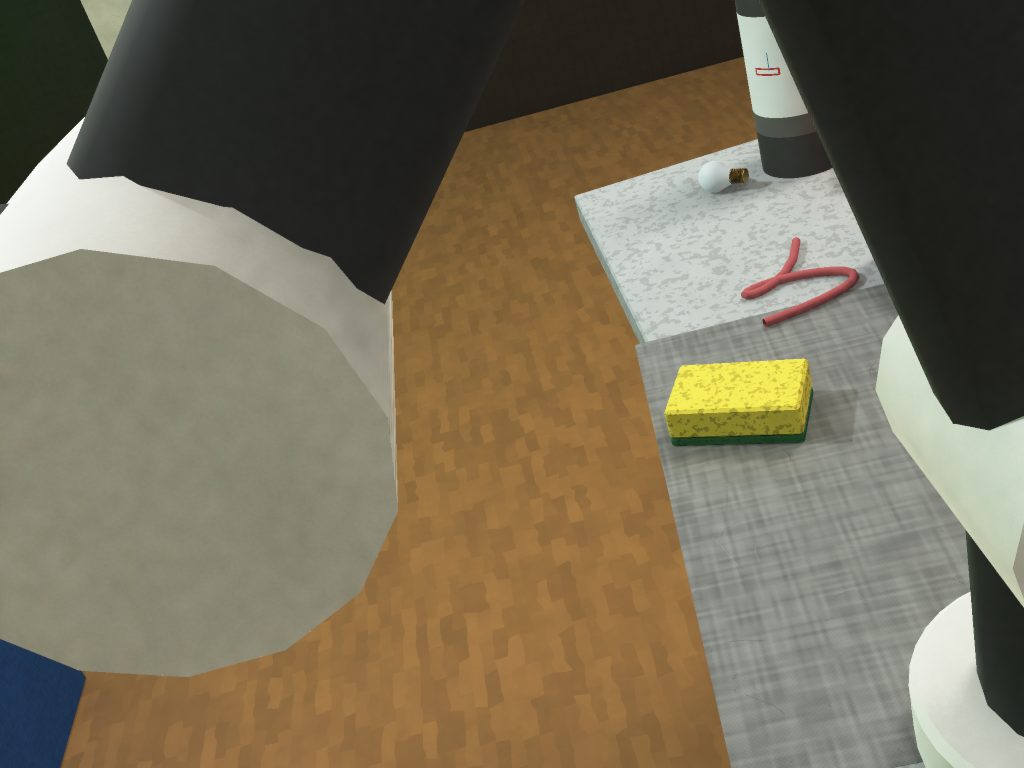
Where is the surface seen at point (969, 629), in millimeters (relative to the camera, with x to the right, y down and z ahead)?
(204, 109, 497)

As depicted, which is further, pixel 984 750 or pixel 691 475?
pixel 691 475

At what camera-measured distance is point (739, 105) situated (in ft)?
10.725

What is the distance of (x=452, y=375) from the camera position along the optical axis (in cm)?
239.4

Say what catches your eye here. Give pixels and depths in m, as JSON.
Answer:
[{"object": "bulb", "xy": [720, 176], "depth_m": 1.020}]

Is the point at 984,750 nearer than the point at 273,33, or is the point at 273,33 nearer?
the point at 273,33

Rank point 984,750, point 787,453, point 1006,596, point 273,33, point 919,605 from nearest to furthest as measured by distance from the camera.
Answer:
point 273,33, point 1006,596, point 984,750, point 919,605, point 787,453

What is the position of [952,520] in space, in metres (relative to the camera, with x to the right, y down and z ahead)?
(0.239, 0.074, 0.605)

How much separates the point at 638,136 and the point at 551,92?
52.4cm

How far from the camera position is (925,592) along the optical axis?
1.863 feet

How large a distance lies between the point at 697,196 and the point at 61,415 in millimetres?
888

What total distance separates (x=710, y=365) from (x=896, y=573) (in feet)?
0.681

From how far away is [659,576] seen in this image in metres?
1.704

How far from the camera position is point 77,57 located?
361.4cm

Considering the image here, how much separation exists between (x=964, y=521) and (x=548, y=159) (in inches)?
118.72

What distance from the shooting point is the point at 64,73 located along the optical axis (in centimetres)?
364.1

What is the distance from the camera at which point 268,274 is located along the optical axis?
21.3 centimetres

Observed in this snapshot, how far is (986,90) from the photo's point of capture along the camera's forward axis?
288 millimetres
